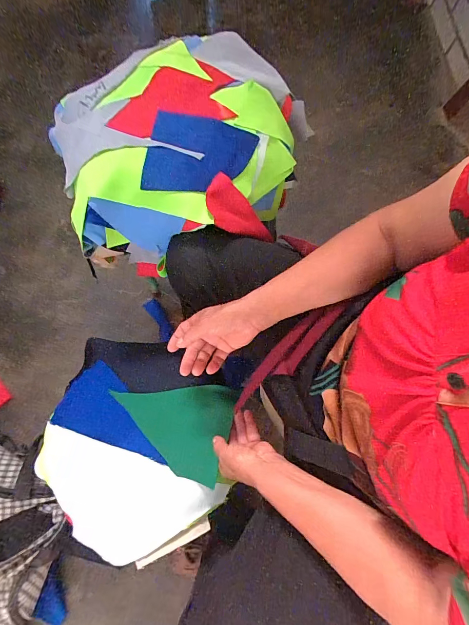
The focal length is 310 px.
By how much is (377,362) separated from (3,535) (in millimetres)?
983

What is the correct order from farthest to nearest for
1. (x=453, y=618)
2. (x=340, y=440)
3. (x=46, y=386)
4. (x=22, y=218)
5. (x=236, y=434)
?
1. (x=22, y=218)
2. (x=46, y=386)
3. (x=236, y=434)
4. (x=340, y=440)
5. (x=453, y=618)

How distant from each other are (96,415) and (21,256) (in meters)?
0.748

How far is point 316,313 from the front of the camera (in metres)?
0.428

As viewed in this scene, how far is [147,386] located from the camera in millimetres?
555

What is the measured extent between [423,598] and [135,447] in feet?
1.365

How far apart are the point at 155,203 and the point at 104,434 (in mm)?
385

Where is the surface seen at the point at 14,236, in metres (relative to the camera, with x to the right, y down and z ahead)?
(-0.712, -0.244, 1.004)

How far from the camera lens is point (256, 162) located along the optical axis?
47.5cm

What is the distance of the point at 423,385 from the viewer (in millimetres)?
247

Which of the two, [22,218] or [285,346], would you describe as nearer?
[285,346]

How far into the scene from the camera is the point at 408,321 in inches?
10.78

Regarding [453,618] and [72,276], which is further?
[72,276]

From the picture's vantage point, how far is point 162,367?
0.571 meters

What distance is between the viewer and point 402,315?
0.930 ft

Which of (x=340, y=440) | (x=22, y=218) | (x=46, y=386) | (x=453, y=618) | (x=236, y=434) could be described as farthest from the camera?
(x=22, y=218)

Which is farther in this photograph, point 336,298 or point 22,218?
point 22,218

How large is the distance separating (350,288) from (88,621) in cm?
92.6

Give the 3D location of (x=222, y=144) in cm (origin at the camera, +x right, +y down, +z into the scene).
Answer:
(-1.8, -24.9, 46.2)

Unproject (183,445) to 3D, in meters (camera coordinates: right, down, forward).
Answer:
(-0.086, 0.225, 0.526)

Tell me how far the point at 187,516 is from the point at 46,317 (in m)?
0.739

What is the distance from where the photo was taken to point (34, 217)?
1039 millimetres

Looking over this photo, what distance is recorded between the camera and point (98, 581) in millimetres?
722
